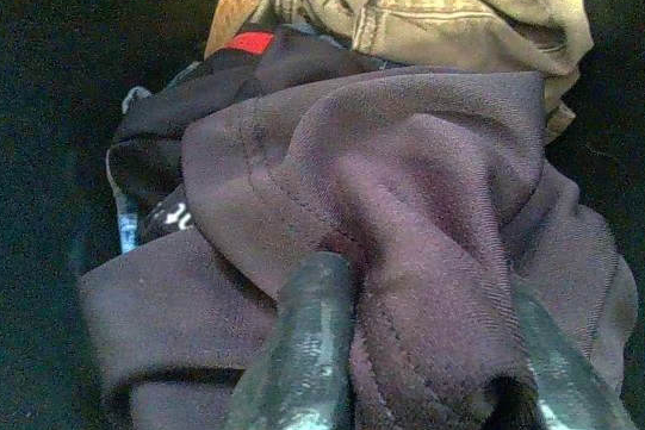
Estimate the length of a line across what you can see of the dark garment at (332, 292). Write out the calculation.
Physical size ≈ 14.9 cm
Edge pixels: (82, 297), (634, 288)
Size in the image = sqrt((634 - 82)^2 + (297 - 288)^2) = 552 px
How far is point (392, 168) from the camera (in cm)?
10.4
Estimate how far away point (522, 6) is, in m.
0.211
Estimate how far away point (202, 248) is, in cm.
12.6
